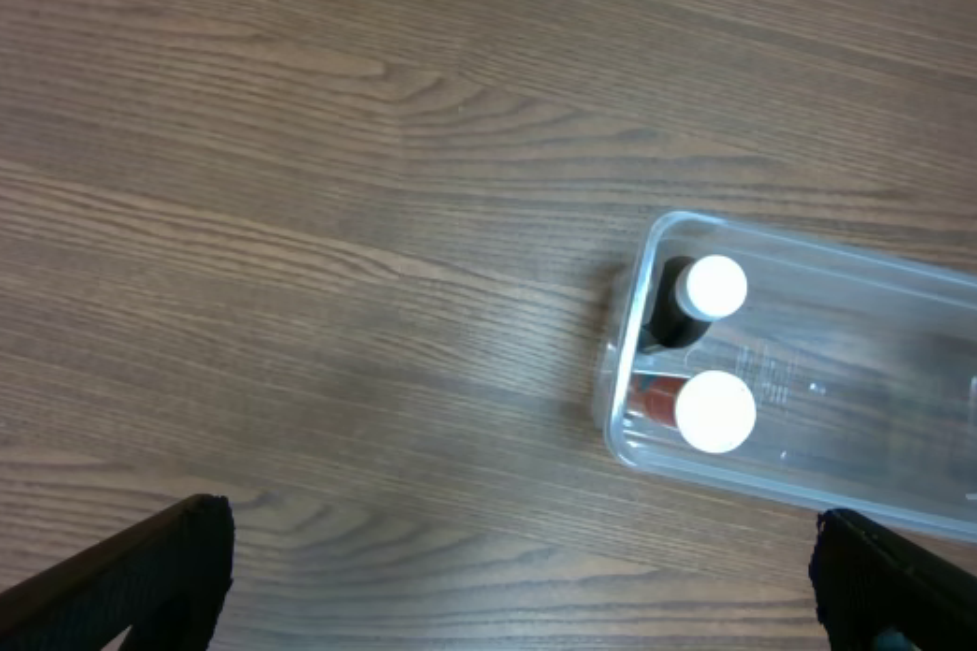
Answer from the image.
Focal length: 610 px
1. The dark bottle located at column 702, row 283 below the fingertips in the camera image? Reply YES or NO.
NO.
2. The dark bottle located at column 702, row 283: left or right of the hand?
The dark bottle located at column 702, row 283? right.
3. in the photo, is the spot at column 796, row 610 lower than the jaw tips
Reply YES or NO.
YES.
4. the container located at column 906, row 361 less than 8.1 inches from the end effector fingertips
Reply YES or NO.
NO
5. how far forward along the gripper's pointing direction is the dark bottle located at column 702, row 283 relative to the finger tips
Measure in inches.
Around 7.6 inches forward.
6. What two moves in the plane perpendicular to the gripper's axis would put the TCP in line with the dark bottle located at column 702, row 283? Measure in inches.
It's 3.4 inches right and 1.6 inches down.
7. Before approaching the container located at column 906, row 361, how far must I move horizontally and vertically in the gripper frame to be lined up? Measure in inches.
Move 10.4 inches right and 5.4 inches down.
